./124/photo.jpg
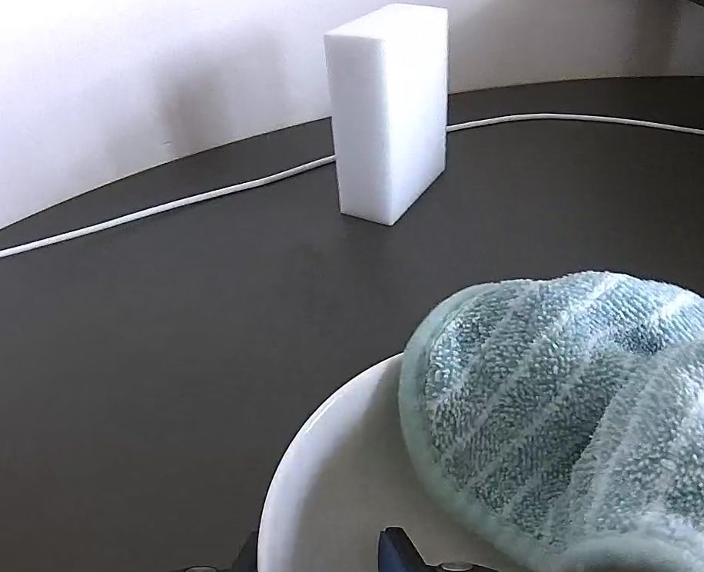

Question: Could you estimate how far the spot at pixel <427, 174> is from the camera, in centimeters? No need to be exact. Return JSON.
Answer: {"value_cm": 30}

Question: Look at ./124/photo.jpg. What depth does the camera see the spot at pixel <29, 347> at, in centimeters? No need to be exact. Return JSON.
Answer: {"value_cm": 24}

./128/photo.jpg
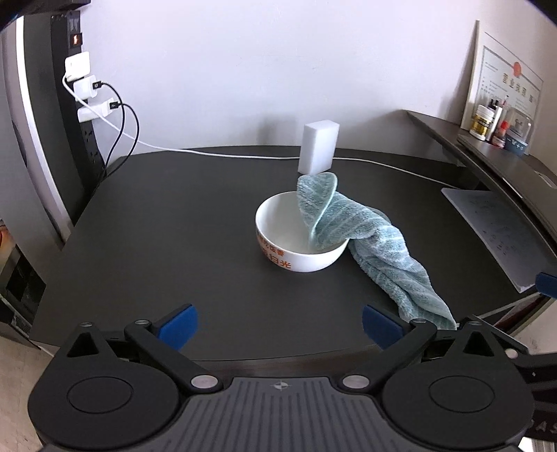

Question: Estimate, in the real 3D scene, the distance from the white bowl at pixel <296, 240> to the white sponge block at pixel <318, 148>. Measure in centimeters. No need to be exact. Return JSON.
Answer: {"value_cm": 19}

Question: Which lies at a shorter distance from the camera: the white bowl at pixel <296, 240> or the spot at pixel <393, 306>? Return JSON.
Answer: {"value": "spot at pixel <393, 306>"}

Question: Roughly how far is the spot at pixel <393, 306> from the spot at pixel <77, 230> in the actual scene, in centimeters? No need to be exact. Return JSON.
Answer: {"value_cm": 48}

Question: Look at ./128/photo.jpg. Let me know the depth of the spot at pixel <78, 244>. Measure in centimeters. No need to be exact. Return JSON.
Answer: {"value_cm": 31}

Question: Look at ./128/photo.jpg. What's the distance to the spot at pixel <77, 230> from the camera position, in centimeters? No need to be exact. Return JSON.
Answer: {"value_cm": 33}

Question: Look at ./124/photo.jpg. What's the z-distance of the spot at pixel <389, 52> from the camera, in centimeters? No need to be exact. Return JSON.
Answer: {"value_cm": 24}

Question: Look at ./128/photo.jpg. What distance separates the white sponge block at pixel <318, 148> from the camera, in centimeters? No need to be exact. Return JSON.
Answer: {"value_cm": 43}

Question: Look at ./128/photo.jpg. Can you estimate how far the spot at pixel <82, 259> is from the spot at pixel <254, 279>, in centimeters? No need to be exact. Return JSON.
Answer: {"value_cm": 25}

